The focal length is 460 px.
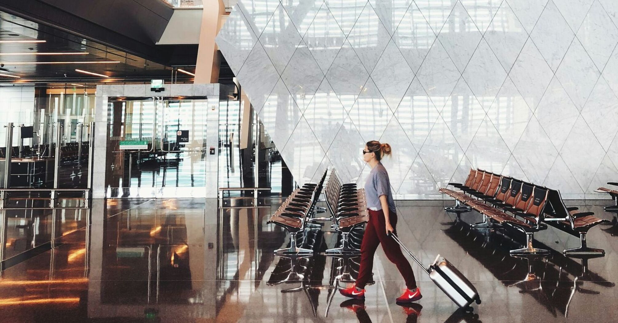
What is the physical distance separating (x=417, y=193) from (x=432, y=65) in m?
3.06

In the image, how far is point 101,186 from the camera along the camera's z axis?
37.0 ft

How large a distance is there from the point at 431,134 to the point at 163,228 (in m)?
6.54

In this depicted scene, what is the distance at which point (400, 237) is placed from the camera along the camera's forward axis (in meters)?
6.80

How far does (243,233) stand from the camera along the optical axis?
7.07 m

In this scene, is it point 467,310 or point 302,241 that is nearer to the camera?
point 467,310

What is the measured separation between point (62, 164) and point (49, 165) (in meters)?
0.82

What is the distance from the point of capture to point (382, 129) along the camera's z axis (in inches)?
431

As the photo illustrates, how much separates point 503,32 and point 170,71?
11.5 meters

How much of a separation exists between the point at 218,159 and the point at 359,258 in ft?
21.3

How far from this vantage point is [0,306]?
3889 millimetres

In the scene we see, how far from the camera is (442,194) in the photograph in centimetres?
1084

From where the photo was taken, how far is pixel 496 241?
21.8 ft

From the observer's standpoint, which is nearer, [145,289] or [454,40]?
[145,289]

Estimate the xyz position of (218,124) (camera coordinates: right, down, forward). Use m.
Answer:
(-2.22, -0.90, 11.29)

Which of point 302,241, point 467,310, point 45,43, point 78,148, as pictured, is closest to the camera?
point 467,310

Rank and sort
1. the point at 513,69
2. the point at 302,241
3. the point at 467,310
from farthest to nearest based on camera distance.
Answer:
the point at 513,69, the point at 302,241, the point at 467,310

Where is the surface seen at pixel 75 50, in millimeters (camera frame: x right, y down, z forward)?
(-6983, -3328, 13766)

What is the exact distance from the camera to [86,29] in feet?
37.9

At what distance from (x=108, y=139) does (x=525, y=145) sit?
1013cm

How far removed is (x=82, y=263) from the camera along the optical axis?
17.4 ft

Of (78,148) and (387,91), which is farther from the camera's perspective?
(78,148)

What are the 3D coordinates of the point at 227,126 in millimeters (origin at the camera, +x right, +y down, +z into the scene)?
(-2044, -873, 11602)
